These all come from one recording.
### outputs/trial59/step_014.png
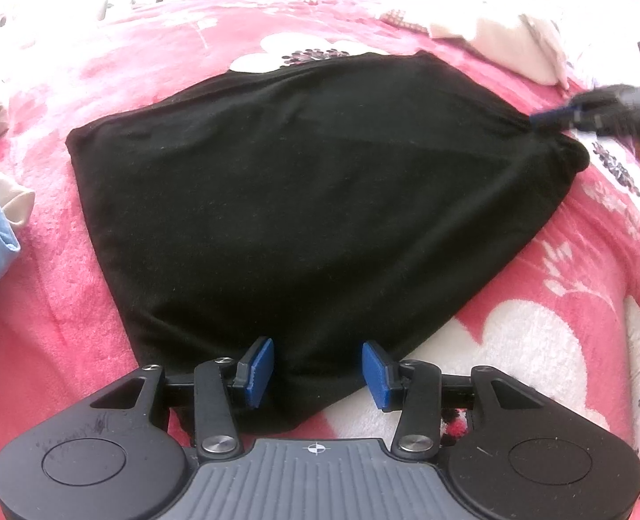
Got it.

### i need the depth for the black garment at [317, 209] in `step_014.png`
7.4 inches

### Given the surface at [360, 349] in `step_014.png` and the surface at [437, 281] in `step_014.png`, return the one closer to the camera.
The surface at [360, 349] in `step_014.png`

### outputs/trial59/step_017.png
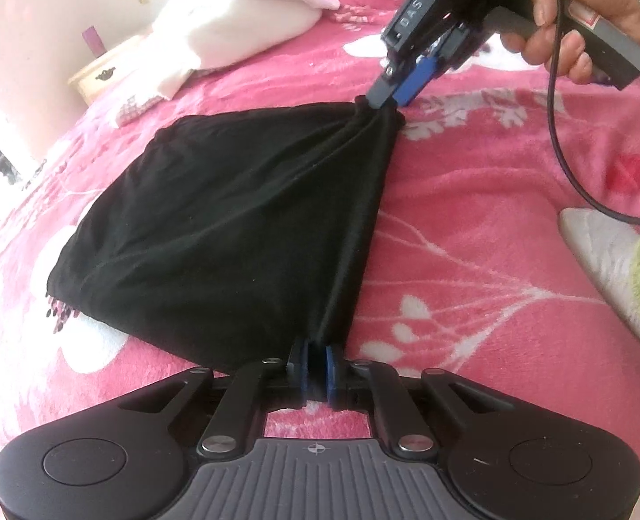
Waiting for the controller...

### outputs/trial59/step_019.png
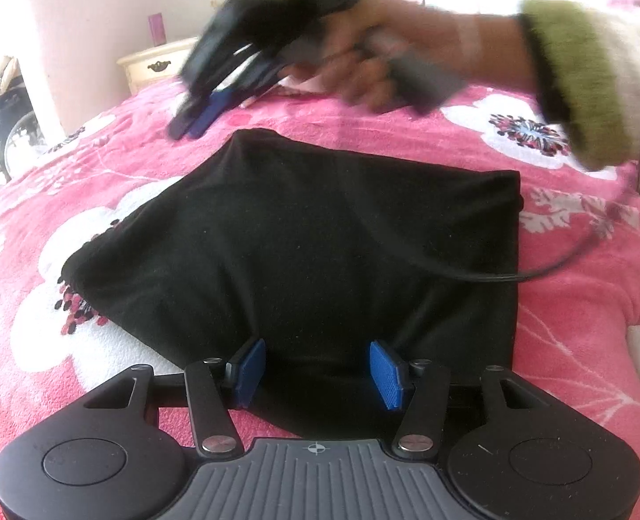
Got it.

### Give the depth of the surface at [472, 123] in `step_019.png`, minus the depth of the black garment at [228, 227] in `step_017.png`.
6.6 inches

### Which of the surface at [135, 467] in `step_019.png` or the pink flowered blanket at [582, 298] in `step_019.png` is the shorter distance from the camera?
The surface at [135, 467] in `step_019.png`

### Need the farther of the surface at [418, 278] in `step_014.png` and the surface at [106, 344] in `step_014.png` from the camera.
The surface at [418, 278] in `step_014.png`

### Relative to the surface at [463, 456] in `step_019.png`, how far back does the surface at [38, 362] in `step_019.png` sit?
4.5 inches

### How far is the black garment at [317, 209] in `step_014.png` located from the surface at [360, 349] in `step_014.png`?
3.2 inches

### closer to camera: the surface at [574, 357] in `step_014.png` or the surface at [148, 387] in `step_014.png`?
The surface at [148, 387] in `step_014.png`

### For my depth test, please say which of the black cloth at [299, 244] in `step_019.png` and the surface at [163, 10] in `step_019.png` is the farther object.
The surface at [163, 10] in `step_019.png`

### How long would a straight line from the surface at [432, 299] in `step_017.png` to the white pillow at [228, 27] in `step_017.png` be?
20.2 inches

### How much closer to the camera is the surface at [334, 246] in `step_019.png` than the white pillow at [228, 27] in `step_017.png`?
9.0 inches

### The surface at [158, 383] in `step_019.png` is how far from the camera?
3.5 inches

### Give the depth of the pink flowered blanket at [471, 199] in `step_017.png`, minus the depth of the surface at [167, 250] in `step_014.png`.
1.5 inches

